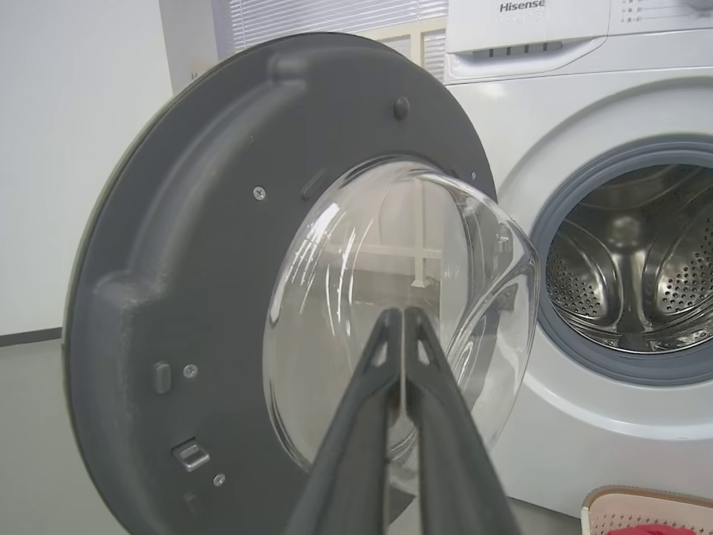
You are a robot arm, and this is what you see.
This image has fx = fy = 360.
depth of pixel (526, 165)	46.5 cm
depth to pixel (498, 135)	47.2 cm
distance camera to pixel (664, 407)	44.4 cm
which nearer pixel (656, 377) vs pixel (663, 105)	pixel (663, 105)
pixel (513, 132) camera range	46.4 cm
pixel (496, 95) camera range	47.1 cm
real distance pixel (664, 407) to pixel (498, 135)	44.7 cm
